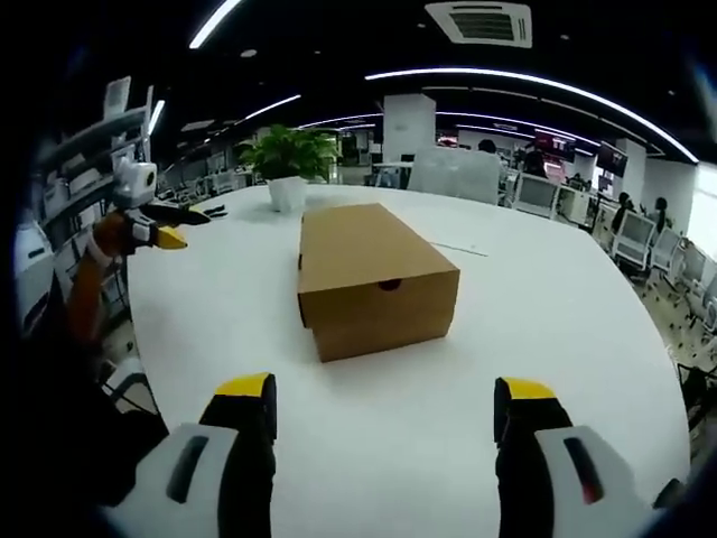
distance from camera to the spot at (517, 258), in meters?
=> 0.470 m.
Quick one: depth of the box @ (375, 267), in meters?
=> 0.236 m.
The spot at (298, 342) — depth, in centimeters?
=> 26.8 cm.
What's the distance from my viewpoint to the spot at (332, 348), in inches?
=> 9.2 in.
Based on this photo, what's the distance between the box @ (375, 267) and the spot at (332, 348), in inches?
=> 3.8 in.
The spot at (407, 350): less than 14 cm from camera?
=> No.
